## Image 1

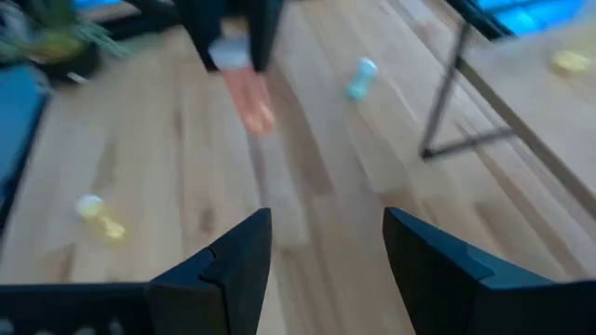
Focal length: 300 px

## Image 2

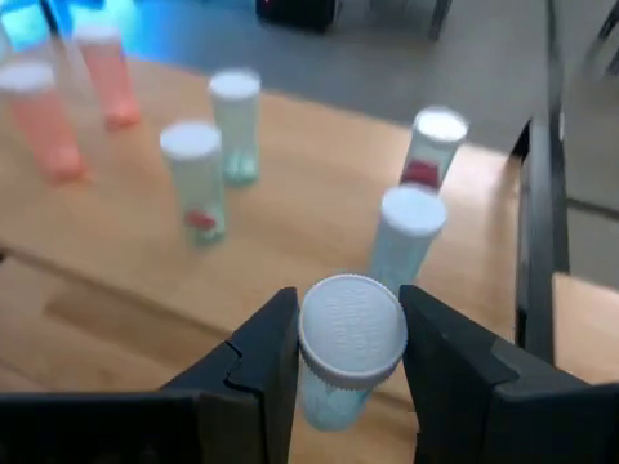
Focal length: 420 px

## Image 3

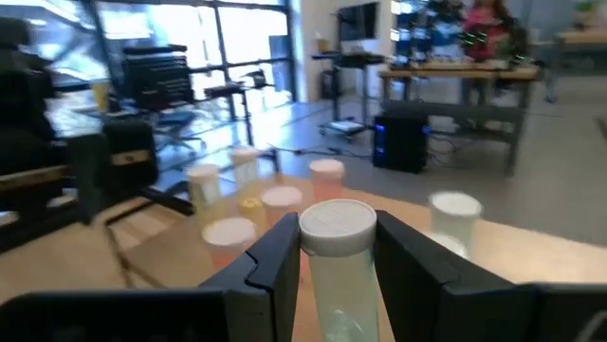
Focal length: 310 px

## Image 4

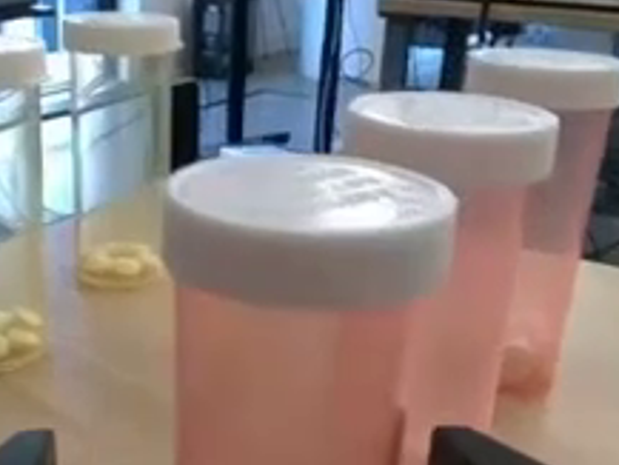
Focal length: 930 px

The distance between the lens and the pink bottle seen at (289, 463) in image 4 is 86 millimeters.
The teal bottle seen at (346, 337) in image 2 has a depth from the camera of 90 millimeters.
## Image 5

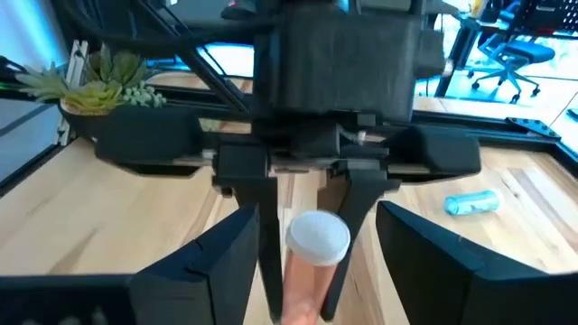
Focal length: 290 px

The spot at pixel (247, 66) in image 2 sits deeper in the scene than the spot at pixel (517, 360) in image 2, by 2248 millimeters.
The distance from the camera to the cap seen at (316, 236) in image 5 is 125 millimeters.
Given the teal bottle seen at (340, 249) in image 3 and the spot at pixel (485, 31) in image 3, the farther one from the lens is the spot at pixel (485, 31) in image 3.
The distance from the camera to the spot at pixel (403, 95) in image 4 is 132 millimeters.
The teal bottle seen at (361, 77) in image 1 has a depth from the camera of 437 millimeters.
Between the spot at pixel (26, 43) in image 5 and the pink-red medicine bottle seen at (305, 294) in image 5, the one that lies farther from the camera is the spot at pixel (26, 43) in image 5.
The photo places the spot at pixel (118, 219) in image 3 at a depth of 595 millimeters.
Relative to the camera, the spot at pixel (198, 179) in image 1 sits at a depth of 385 millimeters.
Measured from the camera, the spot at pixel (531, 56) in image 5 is 2715 millimeters away.
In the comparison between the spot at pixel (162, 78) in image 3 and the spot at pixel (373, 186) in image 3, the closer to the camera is the spot at pixel (162, 78) in image 3.
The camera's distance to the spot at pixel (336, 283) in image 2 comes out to 98 millimeters.
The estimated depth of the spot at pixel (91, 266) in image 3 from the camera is 471 millimeters.
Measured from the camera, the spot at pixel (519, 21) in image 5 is 1700 millimeters away.
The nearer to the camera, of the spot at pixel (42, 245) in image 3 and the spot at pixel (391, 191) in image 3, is the spot at pixel (42, 245) in image 3.
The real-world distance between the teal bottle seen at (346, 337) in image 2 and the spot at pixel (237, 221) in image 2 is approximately 159 millimeters.
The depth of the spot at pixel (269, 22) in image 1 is 172 millimeters.
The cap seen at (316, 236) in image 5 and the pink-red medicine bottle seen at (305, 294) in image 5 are 37 millimeters apart.
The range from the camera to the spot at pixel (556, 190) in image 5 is 395 millimeters.
